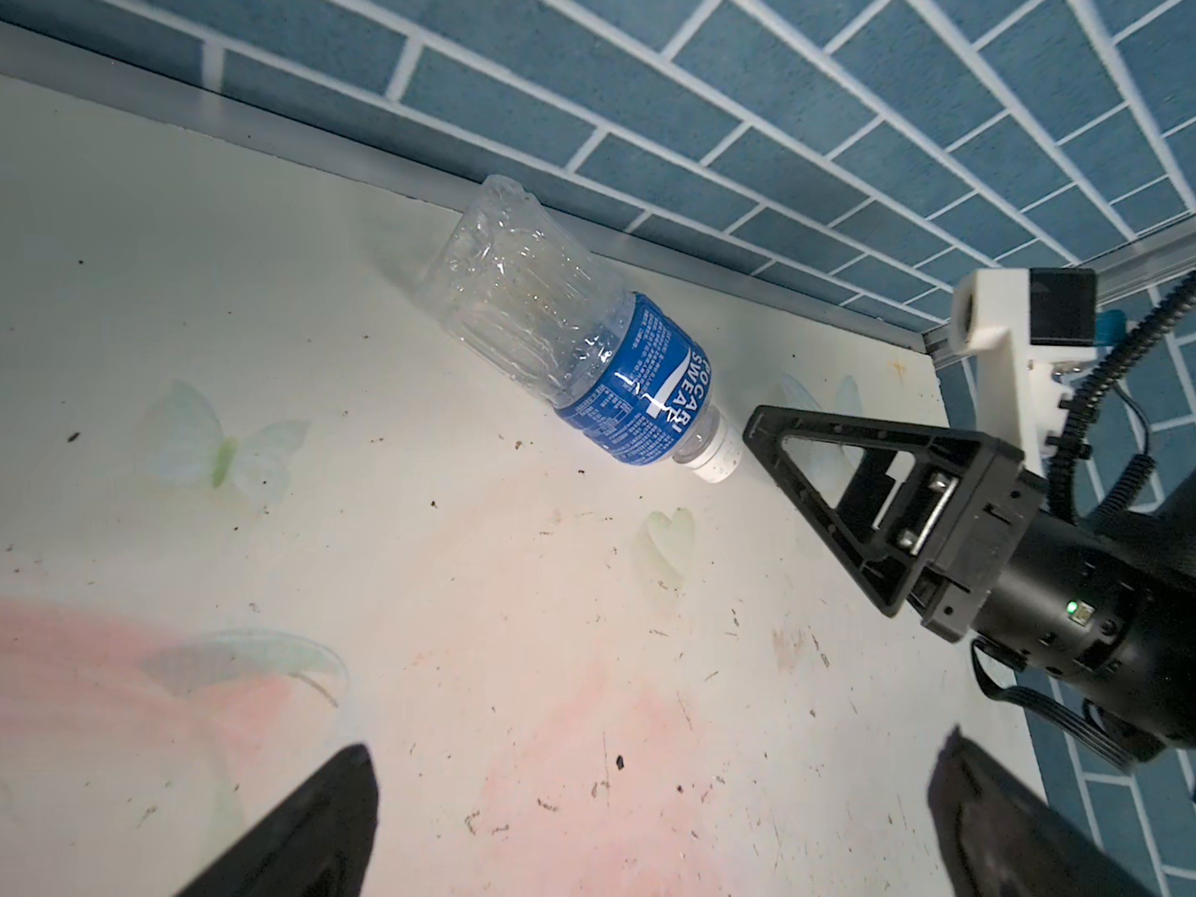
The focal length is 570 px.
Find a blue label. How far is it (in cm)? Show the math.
Position in the image: (642, 402)
Opposite edges: (603, 447), (683, 331)
Size in pixels = sqrt((683 - 603)^2 + (447 - 331)^2) = 141 px
Real size: about 6.0 cm
Depth = focal length * real size / size in pixels = 570 * 6.0 / 141 = 24.3 cm
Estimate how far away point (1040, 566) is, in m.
0.205
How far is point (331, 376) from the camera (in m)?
0.220
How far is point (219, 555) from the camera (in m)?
0.185
